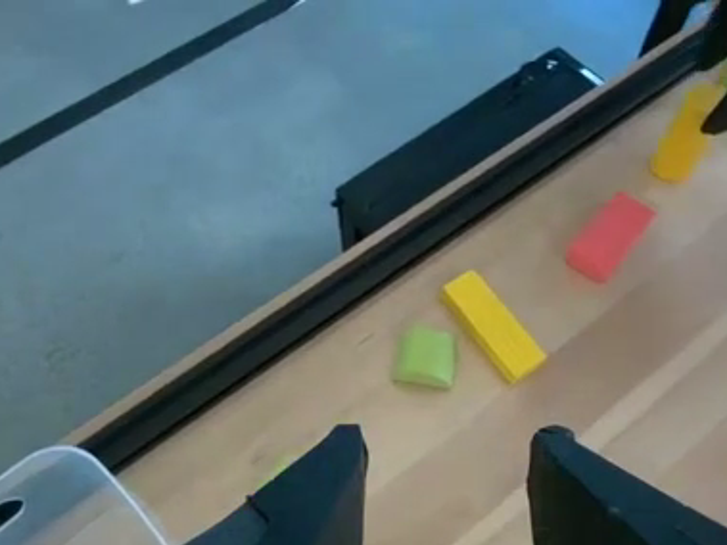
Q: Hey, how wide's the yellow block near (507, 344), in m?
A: 0.028m
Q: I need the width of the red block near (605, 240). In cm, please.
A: 3.0cm
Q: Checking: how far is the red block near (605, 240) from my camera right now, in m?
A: 0.398m
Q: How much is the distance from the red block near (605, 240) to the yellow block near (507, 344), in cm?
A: 10.0cm
